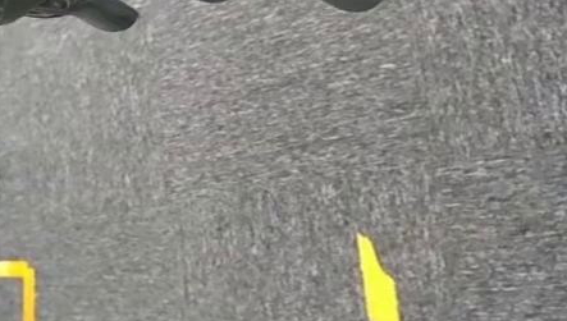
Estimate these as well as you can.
Of the point at <533, 26> and the point at <295, 258>, the one with the larger depth is the point at <295, 258>.
The vector from the point at <492, 39> to the point at <339, 238> has a length of 26.0 cm.
Looking at the point at <553, 257> and the point at <339, 238>, what sits nearer the lens is the point at <553, 257>.
From the viewpoint of this photo, the point at <492, 39> is 55.1 cm away.
The depth of the point at <277, 137> is 69.3 cm.
Straight-line distance, the point at <553, 257> to the point at <533, 26>: 20.7 cm.
The distance between the lens and the point at <462, 267> is 55.9 cm.
